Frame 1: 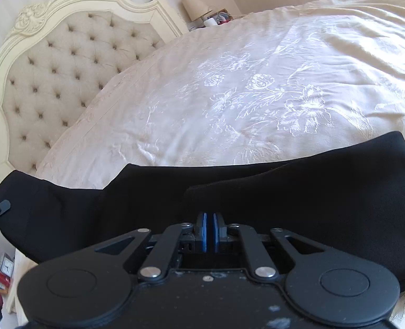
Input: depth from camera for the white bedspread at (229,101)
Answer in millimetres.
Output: 314
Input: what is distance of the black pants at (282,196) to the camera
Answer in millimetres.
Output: 131
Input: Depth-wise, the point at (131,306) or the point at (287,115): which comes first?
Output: point at (131,306)
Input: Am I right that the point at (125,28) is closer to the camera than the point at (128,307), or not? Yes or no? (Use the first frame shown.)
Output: No.
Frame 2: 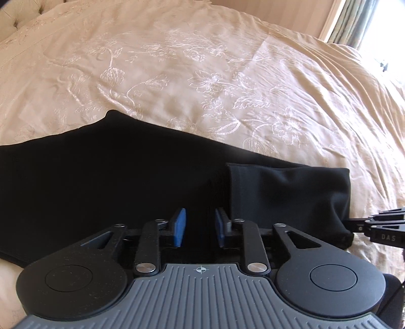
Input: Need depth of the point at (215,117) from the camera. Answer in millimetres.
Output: 268
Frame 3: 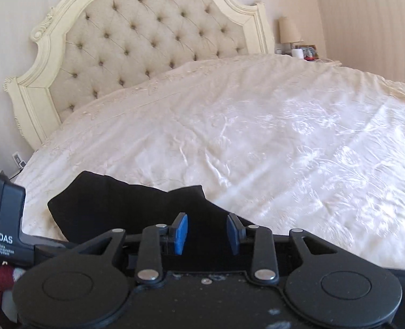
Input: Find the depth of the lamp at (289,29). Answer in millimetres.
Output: 1269
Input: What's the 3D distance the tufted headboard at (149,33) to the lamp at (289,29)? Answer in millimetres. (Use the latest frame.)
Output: 1129
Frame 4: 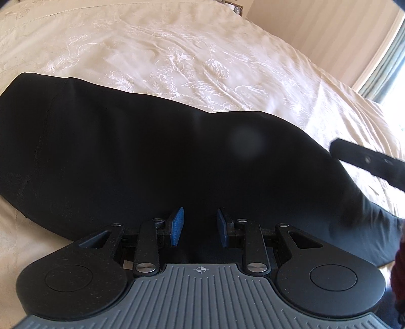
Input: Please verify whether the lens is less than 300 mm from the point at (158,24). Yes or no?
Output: No.
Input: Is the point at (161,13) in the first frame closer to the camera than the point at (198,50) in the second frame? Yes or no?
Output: No.
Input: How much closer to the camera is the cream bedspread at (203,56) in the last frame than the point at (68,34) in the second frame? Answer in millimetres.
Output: 74
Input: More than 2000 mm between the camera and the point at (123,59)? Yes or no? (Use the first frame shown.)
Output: No.
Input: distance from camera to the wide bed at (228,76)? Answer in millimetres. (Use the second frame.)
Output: 339
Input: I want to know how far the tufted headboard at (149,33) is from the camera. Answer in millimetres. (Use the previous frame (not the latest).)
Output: 961
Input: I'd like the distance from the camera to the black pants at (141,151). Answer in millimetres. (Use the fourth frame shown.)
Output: 151
